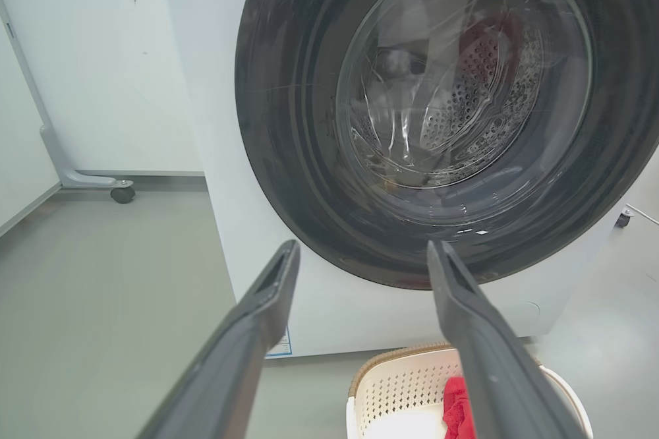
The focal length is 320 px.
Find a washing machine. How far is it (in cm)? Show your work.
Location: (418, 114)
Opposite edges: (205, 172), (640, 172)
Span in pixels = 640 - 205 = 435 px
True span ≈ 55.9 cm
Distance = focal length · true span / span in pixels = 320 · 55.9 / 435 = 41.1 cm
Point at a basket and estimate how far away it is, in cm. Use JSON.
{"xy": [395, 402], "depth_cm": 54.4}
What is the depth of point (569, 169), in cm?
42.1
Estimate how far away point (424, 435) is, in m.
0.511
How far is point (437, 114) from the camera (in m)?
0.420
